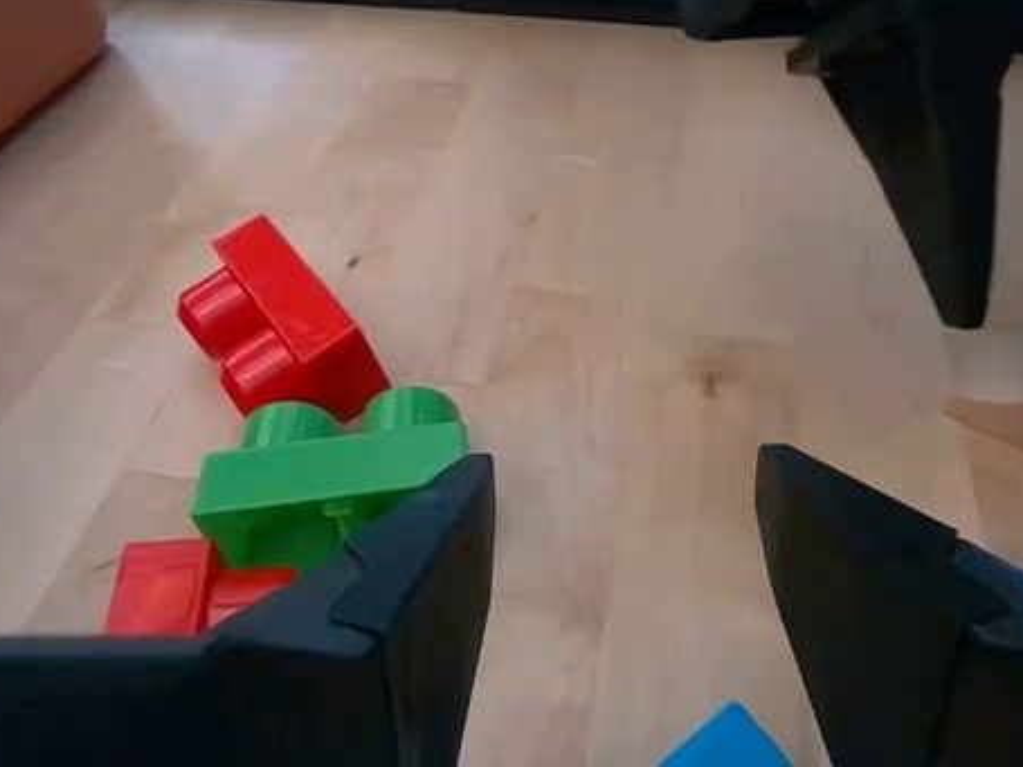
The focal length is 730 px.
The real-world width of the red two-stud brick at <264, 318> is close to 0.037 metres.
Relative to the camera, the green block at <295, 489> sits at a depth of 0.166 metres.
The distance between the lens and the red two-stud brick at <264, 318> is 0.205 metres.
